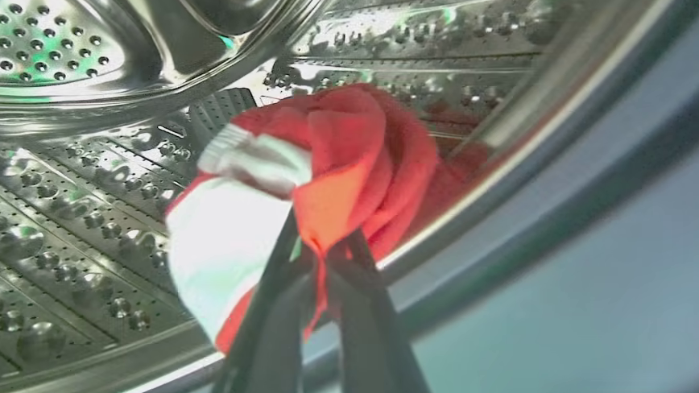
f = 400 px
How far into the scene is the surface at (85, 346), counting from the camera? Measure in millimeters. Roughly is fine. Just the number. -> 188
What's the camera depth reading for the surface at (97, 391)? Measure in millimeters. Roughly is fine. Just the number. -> 165
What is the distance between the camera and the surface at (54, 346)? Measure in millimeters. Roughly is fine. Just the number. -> 184
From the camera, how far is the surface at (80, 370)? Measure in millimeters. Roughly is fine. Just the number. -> 169
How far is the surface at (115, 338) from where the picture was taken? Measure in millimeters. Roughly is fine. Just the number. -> 193
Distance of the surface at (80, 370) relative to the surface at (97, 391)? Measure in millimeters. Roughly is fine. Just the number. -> 14
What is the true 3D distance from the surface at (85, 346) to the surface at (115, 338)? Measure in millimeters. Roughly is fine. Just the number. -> 14
